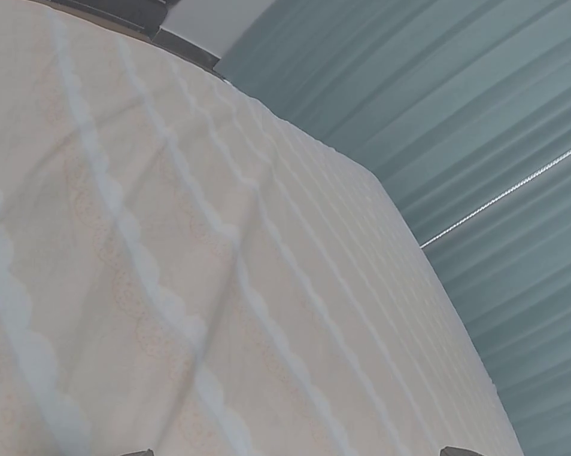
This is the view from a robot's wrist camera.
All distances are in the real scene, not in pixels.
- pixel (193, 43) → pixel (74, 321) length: 2145mm.
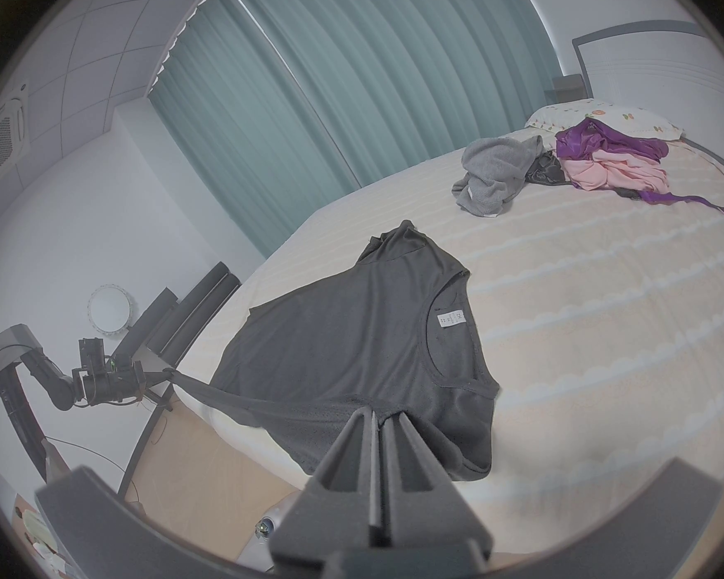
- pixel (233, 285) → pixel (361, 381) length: 2499mm.
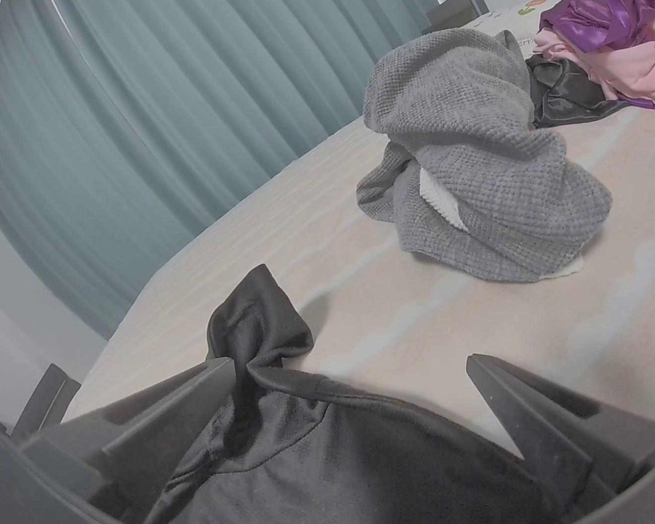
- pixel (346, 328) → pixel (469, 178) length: 118mm.
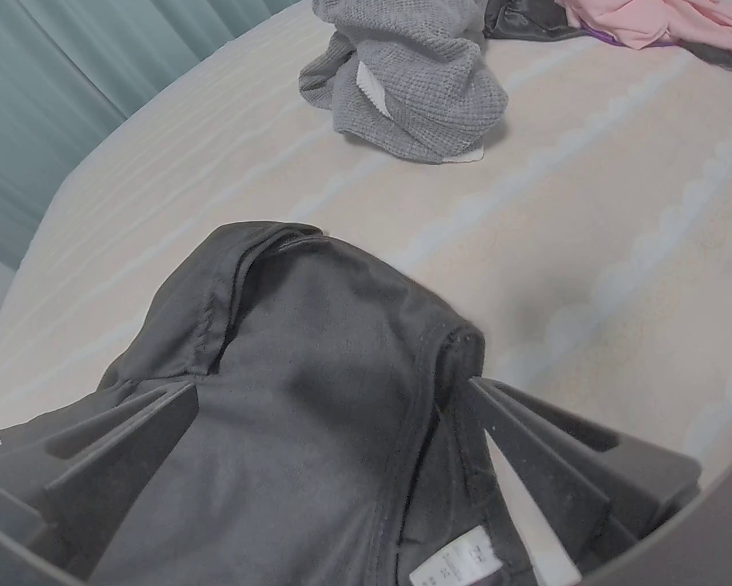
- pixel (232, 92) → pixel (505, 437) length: 525mm.
